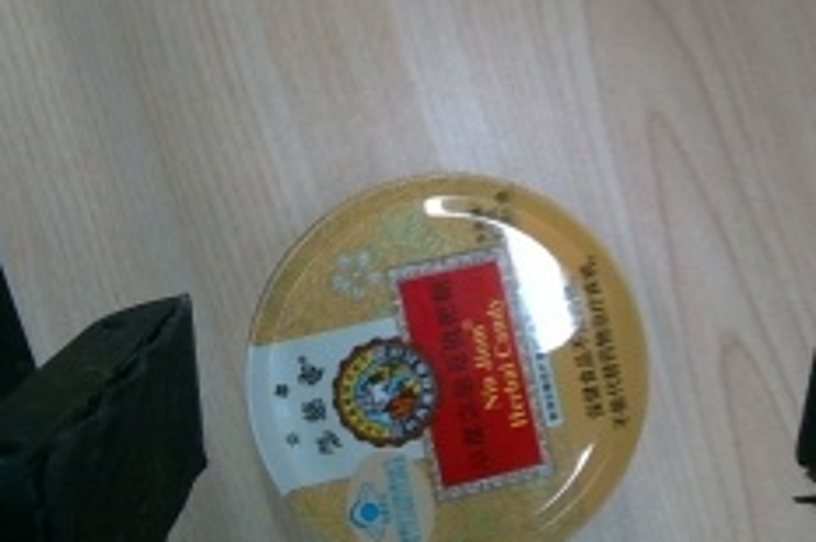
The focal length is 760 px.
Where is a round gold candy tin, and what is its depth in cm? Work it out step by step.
Pixel: (446, 344)
Endpoints: (250, 375), (646, 375)
Span in the image = 646 − 250 = 396 px
Real span ≈ 6.9 cm
Depth = focal length × real span ÷ span in the image = 760 × 6.9 ÷ 396 = 13.2 cm
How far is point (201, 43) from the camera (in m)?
0.151
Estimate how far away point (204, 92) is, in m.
0.150
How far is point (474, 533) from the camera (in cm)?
13.1
